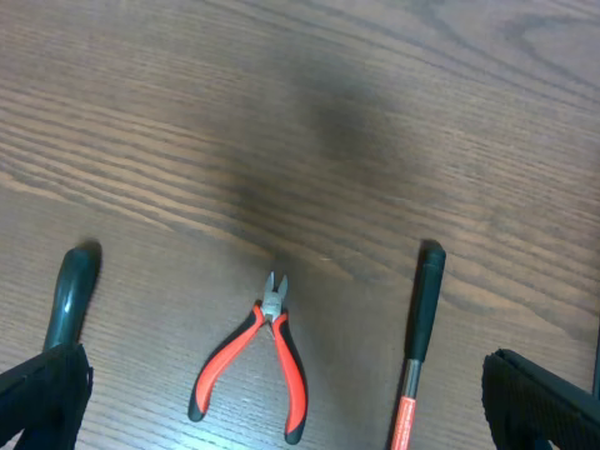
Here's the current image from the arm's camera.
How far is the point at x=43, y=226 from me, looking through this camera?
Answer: 28.5 centimetres.
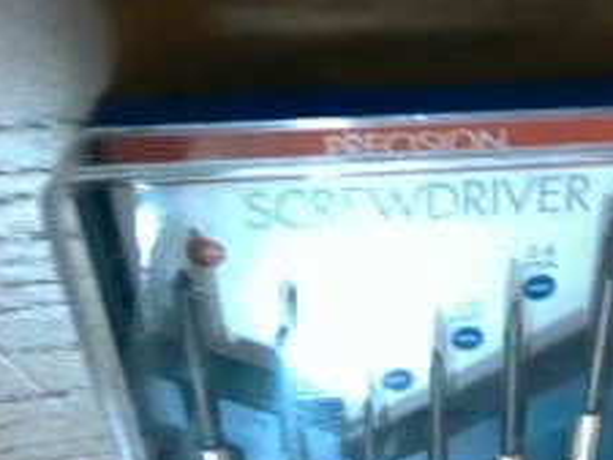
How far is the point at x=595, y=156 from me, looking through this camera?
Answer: 9.8 centimetres.
